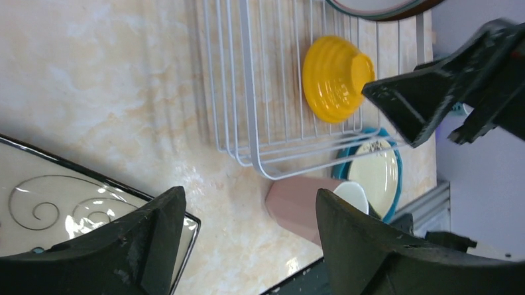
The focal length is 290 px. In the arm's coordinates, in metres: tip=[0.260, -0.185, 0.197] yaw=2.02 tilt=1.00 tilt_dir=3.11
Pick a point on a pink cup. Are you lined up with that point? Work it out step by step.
Pink cup: pixel (291, 195)
Where the gripper would land if lowered straight down: (145, 173)
Gap right in the image ~ 0.157 m
Gap up in the image ~ -0.029 m
Image right, in the arm's axes = (cos(yaw), sin(yaw)) = (cos(2.02), sin(2.02)) = (-0.434, 0.901)
Image up, in the arm's axes = (-sin(yaw), cos(yaw)) = (-0.901, -0.434)
Move = gap right * image right + gap up * image up = 0.157 * (-0.434, 0.901) + (-0.029) * (-0.901, -0.434) = (-0.042, 0.154) m
Target = tip + move = (0.260, -0.185) + (-0.042, 0.154) = (0.218, -0.031) m
Length of the move = sqrt((-0.042)**2 + 0.154**2) = 0.160 m
Lined up (within 0.02 m)? 0.160 >= 0.02, so no
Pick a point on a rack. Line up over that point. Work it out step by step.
Rack: pixel (260, 32)
Where the gripper would land if lowered straight down: (145, 173)
Gap right in the image ~ 0.145 m
Gap up in the image ~ 0.179 m
Image right, in the arm's axes = (cos(yaw), sin(yaw)) = (cos(2.02), sin(2.02)) = (-0.434, 0.901)
Image up, in the arm's axes = (-sin(yaw), cos(yaw)) = (-0.901, -0.434)
Move = gap right * image right + gap up * image up = 0.145 * (-0.434, 0.901) + 0.179 * (-0.901, -0.434) = (-0.224, 0.053) m
Target = tip + move = (0.260, -0.185) + (-0.224, 0.053) = (0.036, -0.132) m
Length of the move = sqrt((-0.224)**2 + 0.053**2) = 0.230 m
Lined up already (within 0.02 m)? 0.230 >= 0.02, so no
